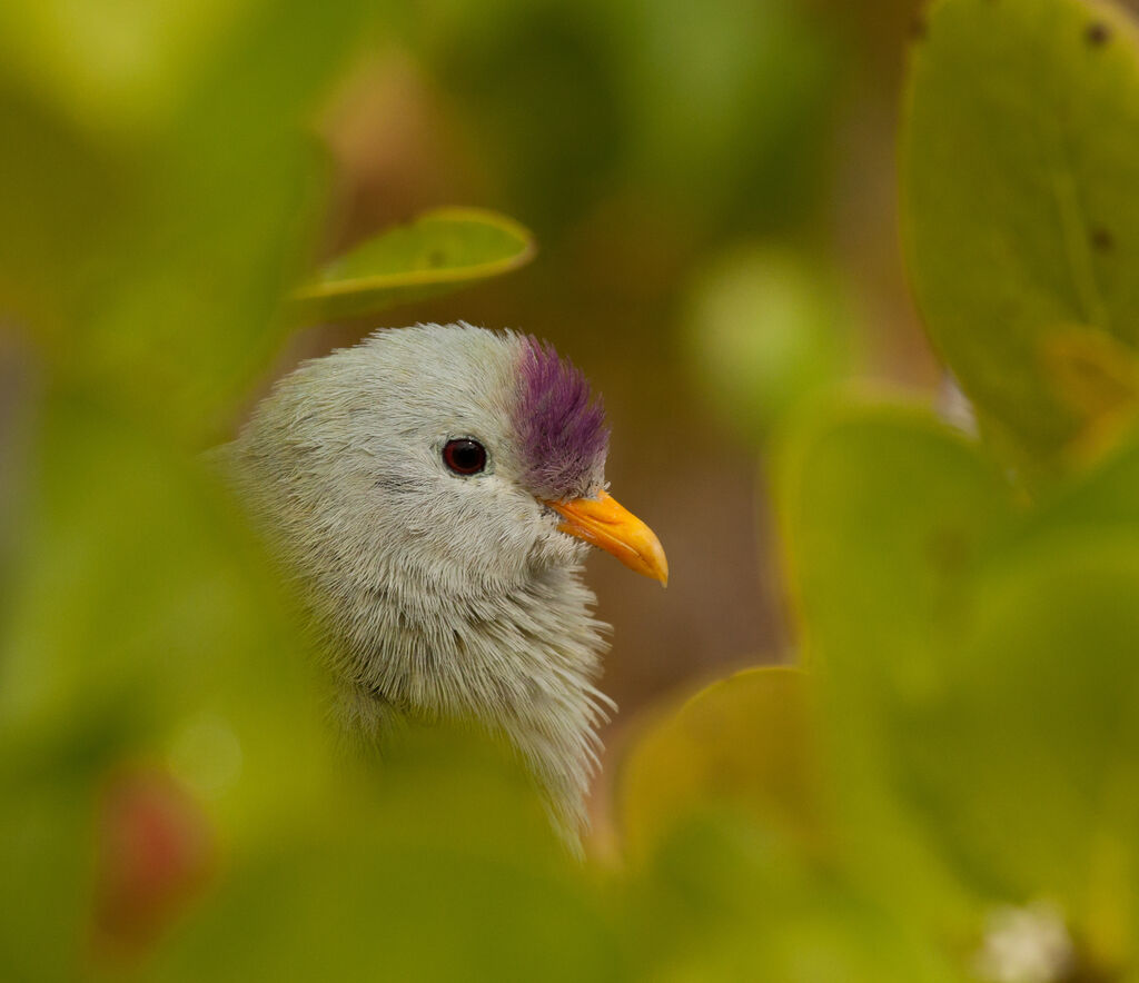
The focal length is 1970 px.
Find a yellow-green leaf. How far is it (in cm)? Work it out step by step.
Pixel: (417, 264)
Endpoints: (294, 299), (528, 231)
Span in pixels = √((528 - 294)² + (299 - 231)²) = 244 px
Real span ≈ 2.7 cm
Depth = focal length × real span / span in pixels = 1970 × 2.7 / 244 = 21.8 cm
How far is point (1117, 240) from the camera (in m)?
0.20
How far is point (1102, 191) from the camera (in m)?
0.20
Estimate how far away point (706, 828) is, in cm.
16.3
